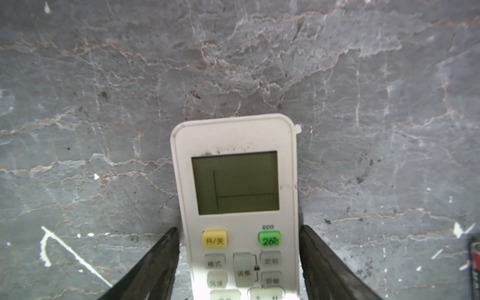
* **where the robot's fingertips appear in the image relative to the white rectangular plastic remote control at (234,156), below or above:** below
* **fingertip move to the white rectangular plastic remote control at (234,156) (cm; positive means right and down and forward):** (+0, -5, +0)
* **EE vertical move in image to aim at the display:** up
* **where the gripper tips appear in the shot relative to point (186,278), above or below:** above
